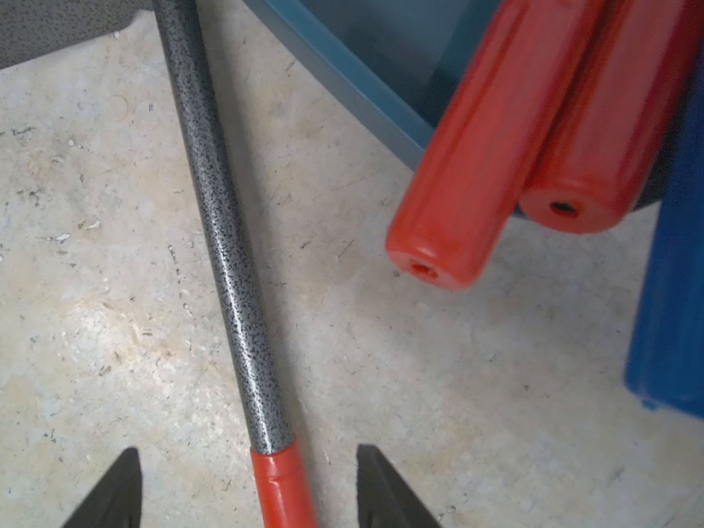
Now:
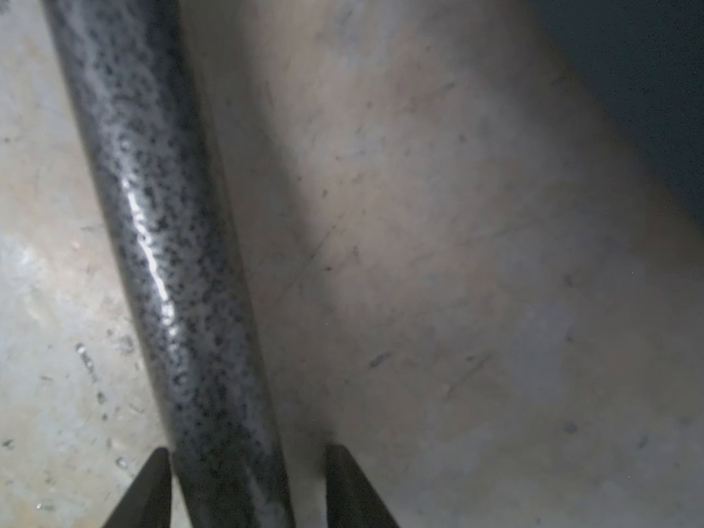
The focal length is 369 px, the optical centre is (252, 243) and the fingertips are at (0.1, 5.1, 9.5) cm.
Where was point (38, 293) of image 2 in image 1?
[153, 222]
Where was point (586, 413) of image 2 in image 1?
[402, 266]
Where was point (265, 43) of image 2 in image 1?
[249, 115]
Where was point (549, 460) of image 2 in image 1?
[390, 291]
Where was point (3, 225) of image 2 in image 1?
[141, 192]
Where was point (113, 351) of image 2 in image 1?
[184, 247]
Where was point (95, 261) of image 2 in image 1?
[179, 206]
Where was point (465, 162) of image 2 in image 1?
[331, 155]
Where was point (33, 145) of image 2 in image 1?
[157, 159]
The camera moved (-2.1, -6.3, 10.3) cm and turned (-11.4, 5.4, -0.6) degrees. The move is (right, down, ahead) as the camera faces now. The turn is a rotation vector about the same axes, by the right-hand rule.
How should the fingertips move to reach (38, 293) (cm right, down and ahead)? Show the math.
Same point in image 1: (153, 222)
Lens distortion: small
Corrected for the turn = (153, 222) rotated by (11.4, -5.4, 0.6) degrees = (111, 143)
Disparity in y = 143 - 293 = -150 px
Pixels from centre = 143 - 243 = -100 px
Depth = (focal length * move down - pixels from centre * move ahead) / disparity = (369 * (-6.3) - (-100) * 10.3) / (-150) = (-2324.7 - (-1030)) / (-150) = -1294.7 / (-150) = 8.6 cm
Right of the camera = (x - centre x) * depth / focal length = (38 - 252) * 8.6 / 369 = -5.0 cm
Down from the camera = (y - centre y) * depth / focal length = (293 - 243) * 8.6 / 369 = 1.2 cm
Offset = (right, down, depth) - fingertips = (-5.0, 1.2, 8.6) - (0.1, 5.1, 9.5) = (-5.1, -3.9, -0.9) cm
Is that point where the fingertips would close? no
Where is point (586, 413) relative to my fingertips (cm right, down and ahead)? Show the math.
Same point in image 1: (402, 266)
Lens distortion: small
Corrected for the turn = (402, 266) rotated by (11.4, -5.4, 0.6) degrees = (364, 194)
Disparity in x = 364 - 586 = -222 px
Pixels from centre = 364 - 252 = 112 px
Depth = (focal length * move right - pixels from centre * move ahead) / disparity = (369 * (-2.1) - 112 * 10.3) / (-222) = (-774.9 - 1153.6) / (-222) = -1928.5 / (-222) = 8.7 cm
Right of the camera ≈ 7.8 cm
Down from the camera ≈ 3.7 cm
Offset = (right, down, depth) - fingertips = (7.8, 3.7, 8.7) - (0.1, 5.1, 9.5) = (7.7, -1.4, -0.8) cm
Is that point where the fingertips would close? no
